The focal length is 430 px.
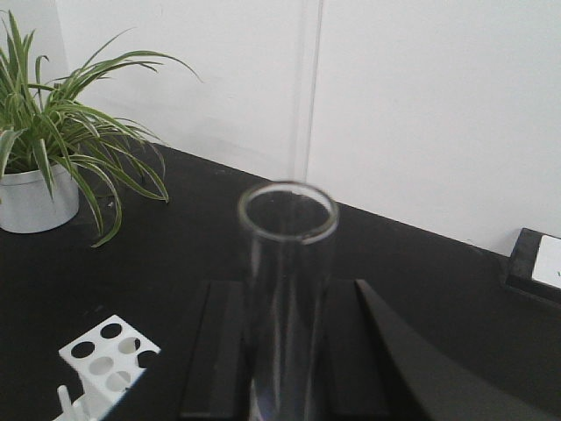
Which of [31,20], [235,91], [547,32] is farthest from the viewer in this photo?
[31,20]

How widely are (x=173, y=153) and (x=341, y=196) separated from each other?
441 millimetres

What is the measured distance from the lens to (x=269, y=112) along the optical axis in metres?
0.919

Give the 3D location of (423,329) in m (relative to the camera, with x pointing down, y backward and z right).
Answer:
(0.189, -0.628, 0.206)

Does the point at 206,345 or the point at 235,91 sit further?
the point at 235,91

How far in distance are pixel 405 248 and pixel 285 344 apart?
0.739 m

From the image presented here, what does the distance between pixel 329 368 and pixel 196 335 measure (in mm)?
28

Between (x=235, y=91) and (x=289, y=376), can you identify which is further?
(x=235, y=91)

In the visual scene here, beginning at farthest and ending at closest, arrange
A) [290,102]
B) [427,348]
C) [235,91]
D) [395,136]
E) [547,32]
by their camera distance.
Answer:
[235,91] > [290,102] > [395,136] > [547,32] > [427,348]

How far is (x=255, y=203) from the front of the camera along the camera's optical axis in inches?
3.81

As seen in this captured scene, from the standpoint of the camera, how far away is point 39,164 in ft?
2.022

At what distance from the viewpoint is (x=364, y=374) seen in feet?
0.274

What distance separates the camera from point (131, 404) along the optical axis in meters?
0.070

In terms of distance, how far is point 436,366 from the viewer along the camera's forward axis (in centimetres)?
7.7

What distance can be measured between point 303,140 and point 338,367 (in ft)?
2.735

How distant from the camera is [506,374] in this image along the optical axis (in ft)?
1.880

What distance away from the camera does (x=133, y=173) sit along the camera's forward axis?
96.2cm

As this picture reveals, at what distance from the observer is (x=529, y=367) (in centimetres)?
58.6

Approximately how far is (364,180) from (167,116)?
0.517 meters

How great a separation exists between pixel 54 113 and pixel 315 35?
46.4 cm

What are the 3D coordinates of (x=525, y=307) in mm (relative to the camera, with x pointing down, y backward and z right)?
(170, -680, 380)

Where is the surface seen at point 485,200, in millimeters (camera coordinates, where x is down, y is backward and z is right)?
(5, -771, 361)
